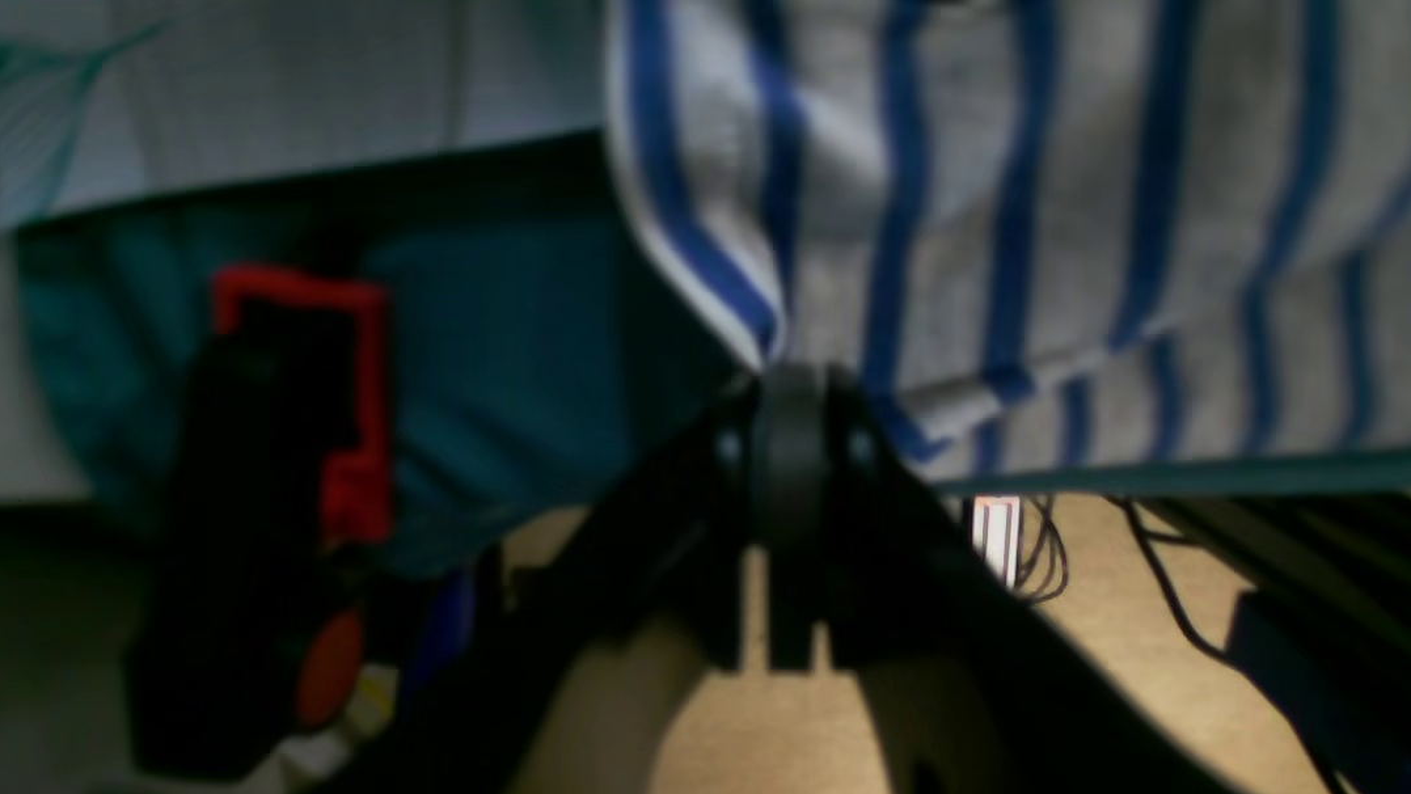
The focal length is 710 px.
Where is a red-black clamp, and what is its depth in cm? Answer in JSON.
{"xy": [290, 495], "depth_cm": 13.2}
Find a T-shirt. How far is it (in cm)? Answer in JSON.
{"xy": [1114, 197], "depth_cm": 13.3}
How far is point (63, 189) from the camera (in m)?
0.13
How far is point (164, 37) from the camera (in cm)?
12.2
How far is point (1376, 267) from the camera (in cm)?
13.6
